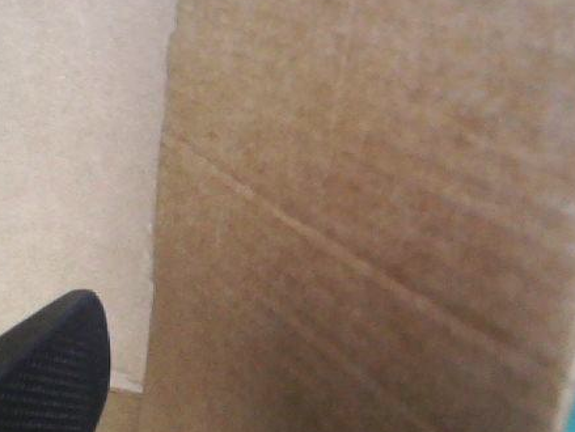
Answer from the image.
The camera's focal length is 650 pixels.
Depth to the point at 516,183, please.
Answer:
Roughly 7.7cm.
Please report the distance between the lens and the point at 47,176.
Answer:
Roughly 20.1cm.
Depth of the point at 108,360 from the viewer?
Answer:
Roughly 12.8cm.
